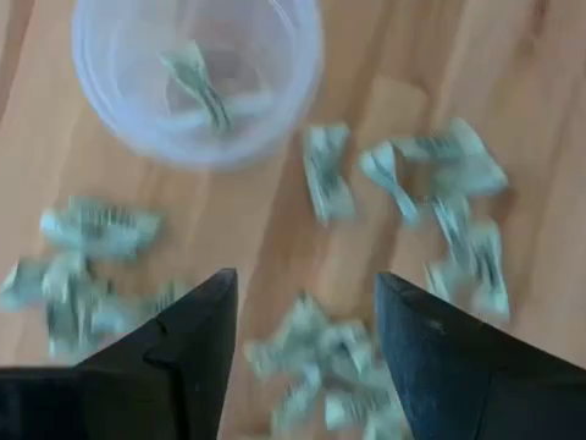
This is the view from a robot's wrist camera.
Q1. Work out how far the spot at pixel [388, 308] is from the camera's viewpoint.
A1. 9.6 cm or so.

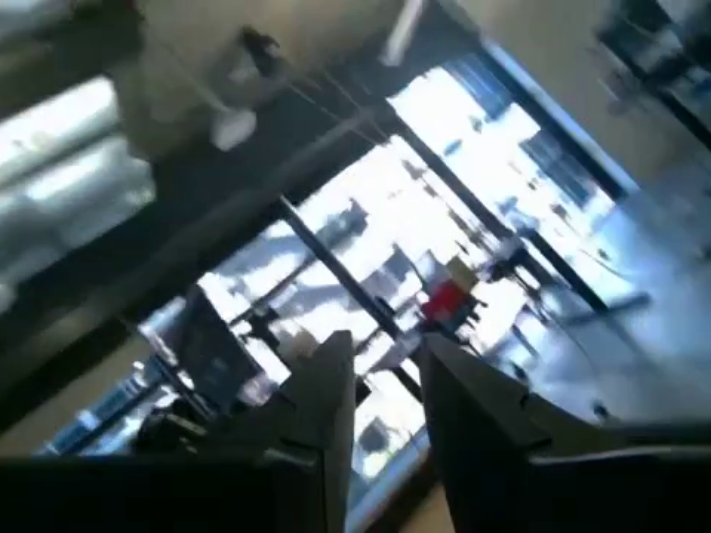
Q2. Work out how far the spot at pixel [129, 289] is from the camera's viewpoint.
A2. 311.5 cm or so.

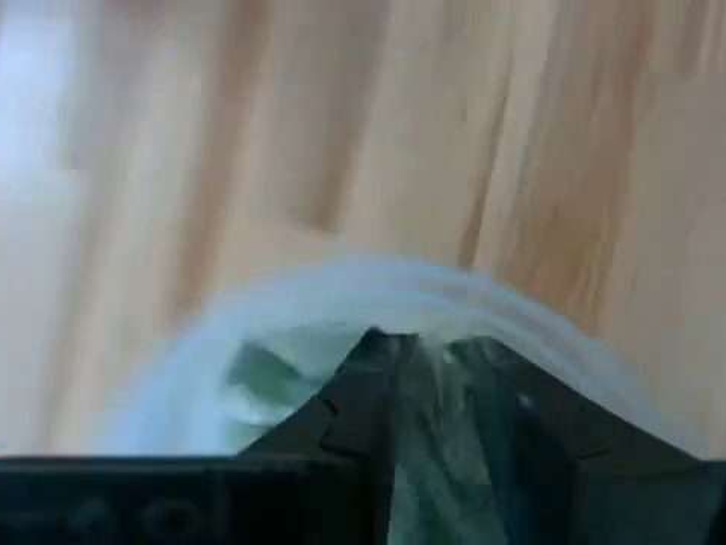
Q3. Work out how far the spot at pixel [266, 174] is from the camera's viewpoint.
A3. 16.9 cm or so.

